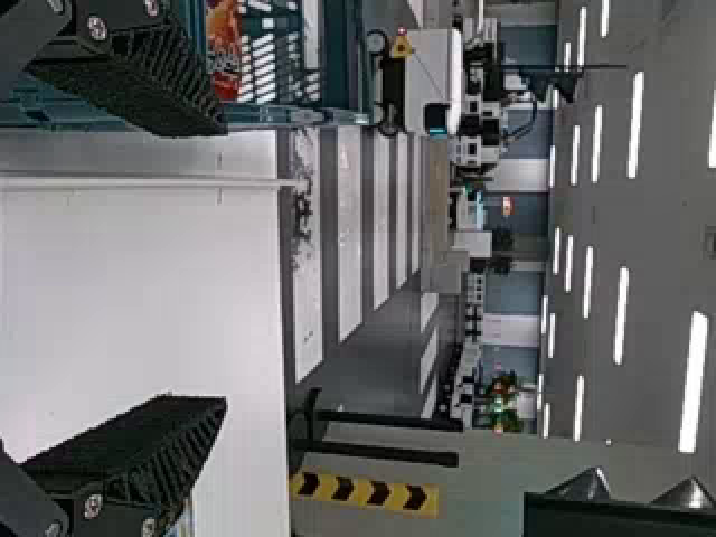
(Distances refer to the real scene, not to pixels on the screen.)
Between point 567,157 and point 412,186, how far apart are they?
654.7 centimetres

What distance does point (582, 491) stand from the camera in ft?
5.596

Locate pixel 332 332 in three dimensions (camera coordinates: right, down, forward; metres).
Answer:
(-0.161, 0.418, 3.224)

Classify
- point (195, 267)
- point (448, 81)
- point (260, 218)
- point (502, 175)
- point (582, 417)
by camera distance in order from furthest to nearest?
point (502, 175) → point (582, 417) → point (448, 81) → point (260, 218) → point (195, 267)

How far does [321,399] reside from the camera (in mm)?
3022

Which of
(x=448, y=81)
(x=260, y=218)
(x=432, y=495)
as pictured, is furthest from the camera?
(x=448, y=81)

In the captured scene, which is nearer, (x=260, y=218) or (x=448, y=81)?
(x=260, y=218)

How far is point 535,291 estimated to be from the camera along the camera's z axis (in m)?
12.136

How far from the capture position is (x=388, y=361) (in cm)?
494.1

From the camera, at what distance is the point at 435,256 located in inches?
282.63

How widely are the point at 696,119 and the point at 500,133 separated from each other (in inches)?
212.70

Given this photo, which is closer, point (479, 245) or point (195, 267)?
point (195, 267)

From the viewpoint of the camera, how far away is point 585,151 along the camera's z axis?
877.9 cm

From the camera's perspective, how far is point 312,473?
2.619 meters

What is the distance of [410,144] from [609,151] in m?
3.514

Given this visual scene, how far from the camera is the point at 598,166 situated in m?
7.607

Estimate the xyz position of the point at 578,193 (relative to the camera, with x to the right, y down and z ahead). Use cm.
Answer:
(440.4, -150.4, 931.2)

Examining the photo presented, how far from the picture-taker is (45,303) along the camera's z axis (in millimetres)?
344

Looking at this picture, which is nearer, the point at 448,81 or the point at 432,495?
the point at 432,495

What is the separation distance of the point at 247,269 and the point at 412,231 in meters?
5.416

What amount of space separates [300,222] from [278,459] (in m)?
2.044

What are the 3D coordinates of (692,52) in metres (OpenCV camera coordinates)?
(3.003, -1.949, 4.057)

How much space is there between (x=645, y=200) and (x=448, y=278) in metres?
2.717
